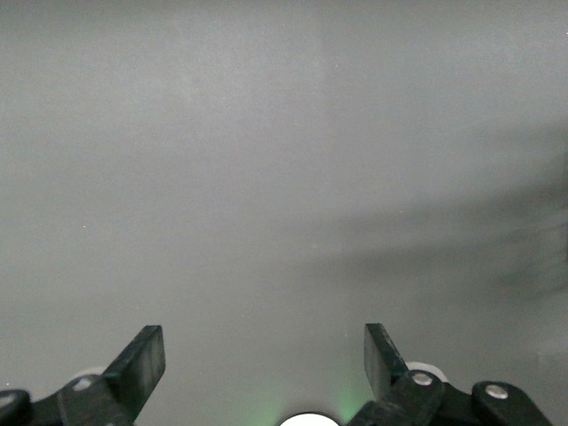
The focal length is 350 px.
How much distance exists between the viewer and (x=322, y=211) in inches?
22.93

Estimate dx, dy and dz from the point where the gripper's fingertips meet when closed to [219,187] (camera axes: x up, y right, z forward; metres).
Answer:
(0.111, -0.102, 0.410)

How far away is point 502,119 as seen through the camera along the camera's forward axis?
1.783 ft

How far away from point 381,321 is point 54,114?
65.8 centimetres

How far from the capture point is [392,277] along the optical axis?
0.61m

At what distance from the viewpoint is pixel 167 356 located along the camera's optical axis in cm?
65.2

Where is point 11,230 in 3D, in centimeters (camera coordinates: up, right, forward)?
(-2.4, -48.0, 59.5)

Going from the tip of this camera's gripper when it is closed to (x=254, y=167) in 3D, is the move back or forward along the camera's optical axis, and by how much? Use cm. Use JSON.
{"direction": "forward", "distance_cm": 40.2}

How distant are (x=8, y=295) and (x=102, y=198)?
10.56 inches

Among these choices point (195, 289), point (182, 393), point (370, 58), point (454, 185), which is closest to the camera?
point (370, 58)

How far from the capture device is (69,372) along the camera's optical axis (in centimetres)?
66.2

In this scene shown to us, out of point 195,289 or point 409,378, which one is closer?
point 409,378

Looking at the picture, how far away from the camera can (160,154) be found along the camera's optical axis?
0.56m

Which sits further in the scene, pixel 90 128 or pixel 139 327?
pixel 139 327

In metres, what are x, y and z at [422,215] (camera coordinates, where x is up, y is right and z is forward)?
(0.003, 0.229, 0.582)

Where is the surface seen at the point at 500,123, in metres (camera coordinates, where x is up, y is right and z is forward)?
(0.149, 0.342, 0.545)

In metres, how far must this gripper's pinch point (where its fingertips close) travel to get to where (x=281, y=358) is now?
0.53

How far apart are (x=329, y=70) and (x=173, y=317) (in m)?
0.51

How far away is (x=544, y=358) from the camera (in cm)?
64.2

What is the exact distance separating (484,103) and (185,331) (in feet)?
2.11

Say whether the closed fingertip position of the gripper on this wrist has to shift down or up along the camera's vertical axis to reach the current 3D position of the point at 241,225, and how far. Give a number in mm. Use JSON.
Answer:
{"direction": "up", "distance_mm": 47}

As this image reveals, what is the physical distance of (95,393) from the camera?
0.328ft

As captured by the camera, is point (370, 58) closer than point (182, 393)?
Yes

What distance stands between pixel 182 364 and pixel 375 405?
0.65 m

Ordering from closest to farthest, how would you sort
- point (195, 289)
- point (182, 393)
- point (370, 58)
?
point (370, 58), point (195, 289), point (182, 393)

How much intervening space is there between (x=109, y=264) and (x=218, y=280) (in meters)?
0.20

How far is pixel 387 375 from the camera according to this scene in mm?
115
